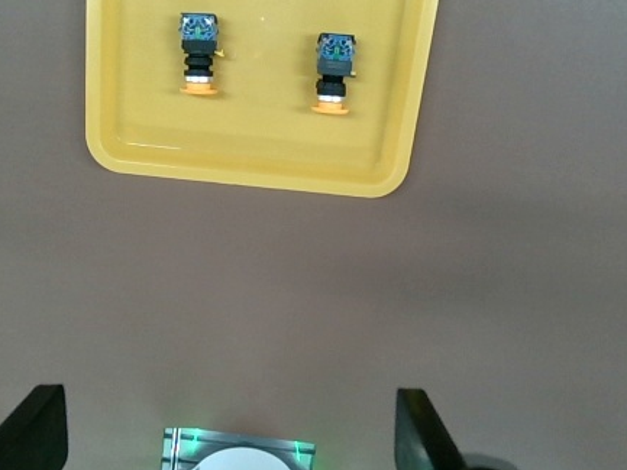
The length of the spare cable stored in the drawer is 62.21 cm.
Q1. What's the z-distance of the tray located at <257, 145> from the camera? No need to be exact.
A1. About 59 centimetres

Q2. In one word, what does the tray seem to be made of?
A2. Plastic

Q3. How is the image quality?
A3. The picture is fairly clear but a little soft and grainy, with dull, even lighting.

Q4. Nearer to camera: the point at <548, 352>, or the point at <193, 120>?
A4. The point at <193, 120>

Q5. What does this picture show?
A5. A gripper's view looks down on a plain grey-brown surface with a yellow tray holding two small parts in black, blue and orange, and a shiny greenish object with a white round shape at the bottom edge.

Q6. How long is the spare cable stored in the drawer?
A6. The spare cable is 62.21 cm long.

Q7. In terms of depth, which comes first from the camera: the point at <18, 139> or the point at <468, 443>?
A7. The point at <18, 139>

